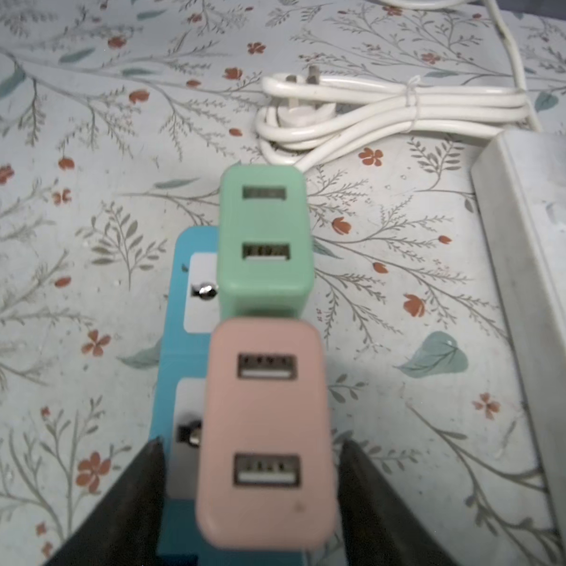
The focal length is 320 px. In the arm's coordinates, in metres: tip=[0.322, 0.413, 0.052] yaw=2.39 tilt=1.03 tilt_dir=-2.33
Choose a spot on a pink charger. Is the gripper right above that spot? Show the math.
Pink charger: at (267, 505)
Going straight down, the gripper lands at: (248, 456)
Offset right in the picture ≈ 0.002 m
Offset up in the picture ≈ -0.010 m
Picture right, in the arm's axes = (cos(yaw), sin(yaw)) = (cos(2.39), sin(2.39)) = (-0.731, 0.683)
Picture up, in the arm's axes = (-sin(yaw), cos(yaw)) = (-0.683, -0.731)
Move = offset right · picture right + offset up · picture up = 0.002 · (-0.731, 0.683) + (-0.010) · (-0.683, -0.731) = (0.005, 0.009) m
New position = tip + move = (0.322, 0.413) + (0.005, 0.009) = (0.327, 0.422) m
Distance to move = √(0.005² + 0.009²) = 0.010 m
Lined up (within 0.02 m)? 0.010 < 0.02, so yes
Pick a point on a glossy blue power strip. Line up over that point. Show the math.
Glossy blue power strip: at (185, 348)
Going straight down, the gripper lands at: (248, 456)
Offset right in the picture ≈ -0.024 m
Offset up in the picture ≈ 0.033 m
Picture right, in the arm's axes = (cos(yaw), sin(yaw)) = (cos(2.39), sin(2.39)) = (-0.731, 0.683)
Picture up, in the arm's axes = (-sin(yaw), cos(yaw)) = (-0.683, -0.731)
Move = offset right · picture right + offset up · picture up = -0.024 · (-0.731, 0.683) + 0.033 · (-0.683, -0.731) = (-0.005, -0.041) m
New position = tip + move = (0.322, 0.413) + (-0.005, -0.041) = (0.317, 0.372) m
Distance to move = √((-0.005)² + (-0.041)²) = 0.041 m
Lined up before the move (within 0.02 m)? 0.041 ≥ 0.02, so no
